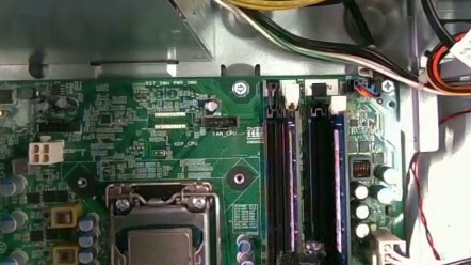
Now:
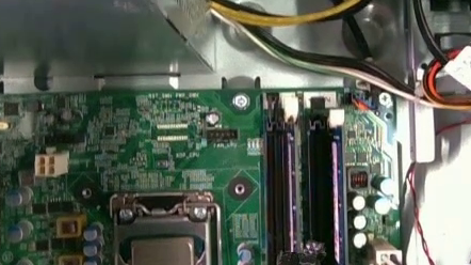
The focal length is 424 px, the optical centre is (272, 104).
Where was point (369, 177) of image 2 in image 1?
[371, 167]
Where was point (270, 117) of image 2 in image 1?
[270, 104]
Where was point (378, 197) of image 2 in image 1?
[381, 186]
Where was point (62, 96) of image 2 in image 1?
[57, 84]
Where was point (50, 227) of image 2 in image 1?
[45, 217]
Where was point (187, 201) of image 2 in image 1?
[185, 191]
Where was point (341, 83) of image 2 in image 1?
[343, 71]
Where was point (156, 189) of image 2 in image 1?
[153, 179]
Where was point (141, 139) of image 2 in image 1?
[138, 127]
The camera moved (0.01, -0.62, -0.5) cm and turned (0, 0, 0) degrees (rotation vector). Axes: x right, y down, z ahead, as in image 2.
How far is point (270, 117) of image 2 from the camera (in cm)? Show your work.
In image 1: (270, 104)
Lens distortion: small
With the camera's turn undone = (270, 104) rotated by (0, 0, 0) degrees = (270, 104)
Disparity in y = 104 - 117 = -13 px
Pixels from centre = 104 - 104 = 0 px
Depth = (focal length * move down - pixels from centre * move ahead) / disparity = (424 * (-0.62) - 0 * (-0.5)) / (-13) = (-262.88 - 0) / (-13) = -262.88 / (-13) = 20.2 cm
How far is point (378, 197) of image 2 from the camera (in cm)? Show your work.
In image 1: (381, 186)
Lens distortion: small
With the camera's turn undone = (381, 186) rotated by (0, 0, 0) degrees = (381, 186)
Disparity in y = 186 - 197 = -11 px
Pixels from centre = 186 - 104 = 82 px
Depth = (focal length * move down - pixels from centre * move ahead) / disparity = (424 * (-0.62) - 82 * (-0.5)) / (-11) = (-262.88 - (-41)) / (-11) = -221.88 / (-11) = 20.2 cm
